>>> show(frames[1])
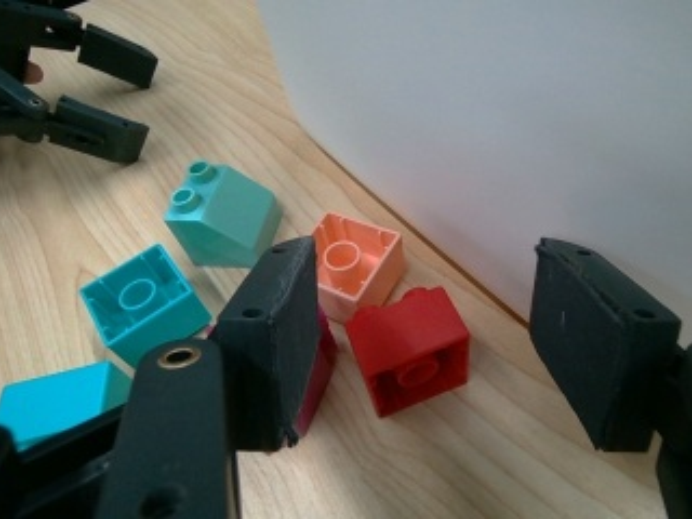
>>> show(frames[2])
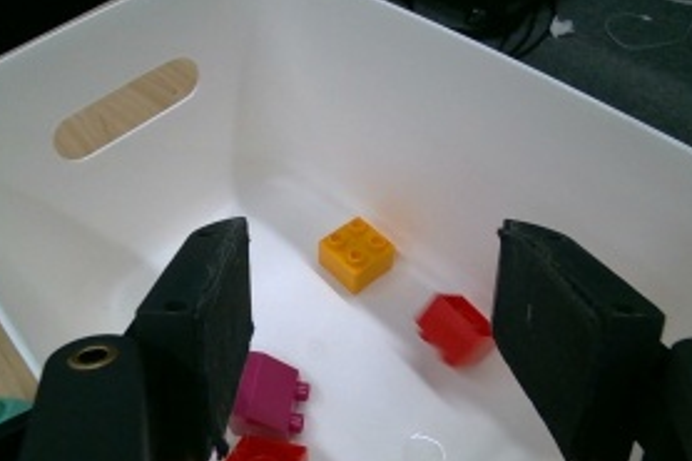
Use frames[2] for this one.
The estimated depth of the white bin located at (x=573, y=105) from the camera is 19 centimetres.
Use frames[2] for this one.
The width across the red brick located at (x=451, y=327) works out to 4 centimetres.
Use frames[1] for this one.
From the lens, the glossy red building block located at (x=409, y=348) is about 13 centimetres away.
